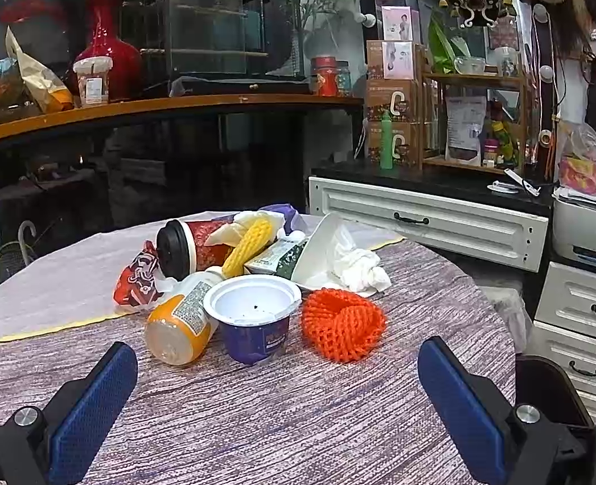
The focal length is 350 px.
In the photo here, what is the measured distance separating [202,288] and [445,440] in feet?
0.875

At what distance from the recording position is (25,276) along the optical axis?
48.9cm

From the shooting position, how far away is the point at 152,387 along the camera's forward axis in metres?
0.280

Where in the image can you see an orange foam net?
(342, 325)

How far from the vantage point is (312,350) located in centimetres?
33.9

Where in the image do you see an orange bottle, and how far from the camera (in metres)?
(180,325), 0.293 metres

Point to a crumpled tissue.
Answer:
(360, 268)

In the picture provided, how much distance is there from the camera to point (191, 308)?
313mm

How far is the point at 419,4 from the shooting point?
1.071 m

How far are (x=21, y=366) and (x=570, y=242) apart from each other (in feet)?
3.516

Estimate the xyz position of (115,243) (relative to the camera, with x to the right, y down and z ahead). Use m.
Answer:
(-0.365, 0.001, 0.636)

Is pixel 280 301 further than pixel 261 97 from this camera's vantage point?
No

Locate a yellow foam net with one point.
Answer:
(249, 243)

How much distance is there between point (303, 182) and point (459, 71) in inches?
37.94

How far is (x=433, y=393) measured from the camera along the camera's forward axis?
3.90 inches

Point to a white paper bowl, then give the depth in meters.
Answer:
[323, 254], 0.450 meters

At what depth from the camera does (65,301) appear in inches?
16.55

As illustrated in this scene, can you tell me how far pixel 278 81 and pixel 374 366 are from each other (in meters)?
1.070

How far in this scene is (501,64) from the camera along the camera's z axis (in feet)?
2.678

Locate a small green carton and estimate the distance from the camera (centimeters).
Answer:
[277,257], 44.0 centimeters

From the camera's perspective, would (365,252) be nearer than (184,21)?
Yes

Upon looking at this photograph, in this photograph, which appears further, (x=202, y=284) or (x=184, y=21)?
(x=184, y=21)

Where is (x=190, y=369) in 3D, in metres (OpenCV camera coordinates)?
(-0.103, 0.123, 0.311)
